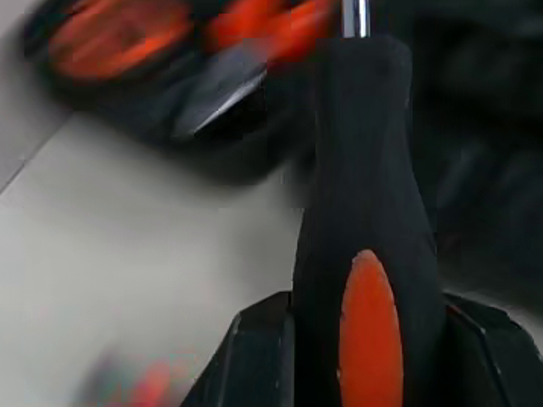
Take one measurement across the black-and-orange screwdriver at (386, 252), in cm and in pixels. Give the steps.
Real size ≈ 1.9 cm
Opposite edges: (298, 256), (434, 251)
Size in the image = sqrt((434 - 298)^2 + (256 - 251)^2) = 136 px
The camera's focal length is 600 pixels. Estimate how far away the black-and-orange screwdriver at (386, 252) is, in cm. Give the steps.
Depth = focal length * real size / size in the image = 600 * 1.9 / 136 = 8.4 cm
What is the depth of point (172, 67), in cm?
23.1
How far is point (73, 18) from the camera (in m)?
0.250
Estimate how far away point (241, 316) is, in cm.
8.3
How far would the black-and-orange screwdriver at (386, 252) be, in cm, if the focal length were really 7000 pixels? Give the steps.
Depth = focal length * real size / size in the image = 7000 * 1.9 / 136 = 97.8 cm
